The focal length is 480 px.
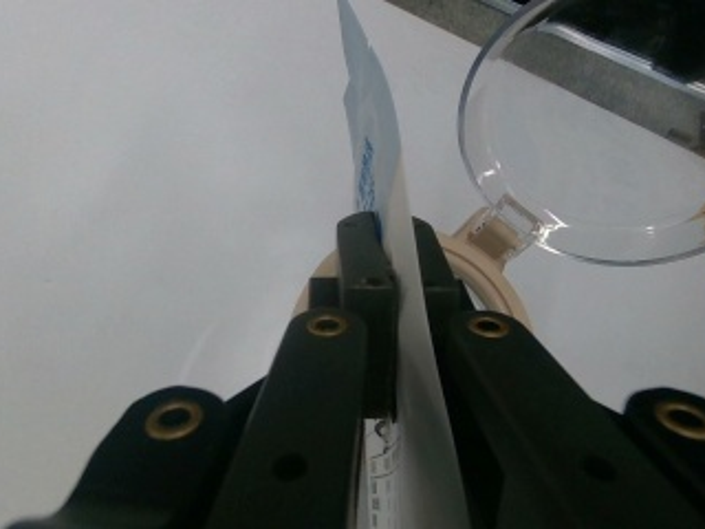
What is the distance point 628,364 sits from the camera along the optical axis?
0.28m

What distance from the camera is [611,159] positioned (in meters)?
0.14

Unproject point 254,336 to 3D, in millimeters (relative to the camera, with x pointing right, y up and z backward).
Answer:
(-47, -34, -229)

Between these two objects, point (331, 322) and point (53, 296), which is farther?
point (53, 296)

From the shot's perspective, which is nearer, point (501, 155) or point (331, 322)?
point (331, 322)

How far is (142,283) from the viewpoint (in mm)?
226

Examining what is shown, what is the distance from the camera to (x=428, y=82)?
318mm

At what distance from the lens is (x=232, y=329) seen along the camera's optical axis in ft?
0.75

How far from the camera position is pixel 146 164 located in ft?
0.82

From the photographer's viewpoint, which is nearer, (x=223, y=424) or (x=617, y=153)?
(x=223, y=424)

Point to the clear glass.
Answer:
(642, 122)

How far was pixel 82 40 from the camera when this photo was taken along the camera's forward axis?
0.27m

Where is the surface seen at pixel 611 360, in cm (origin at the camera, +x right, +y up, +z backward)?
(14.8, -5.5, -27.4)

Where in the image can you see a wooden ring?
(481, 274)

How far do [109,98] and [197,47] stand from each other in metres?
0.06

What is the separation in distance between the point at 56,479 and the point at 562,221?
21.4 cm

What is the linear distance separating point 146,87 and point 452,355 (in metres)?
0.26

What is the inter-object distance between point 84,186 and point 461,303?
0.22 meters

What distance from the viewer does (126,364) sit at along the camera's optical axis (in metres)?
0.21
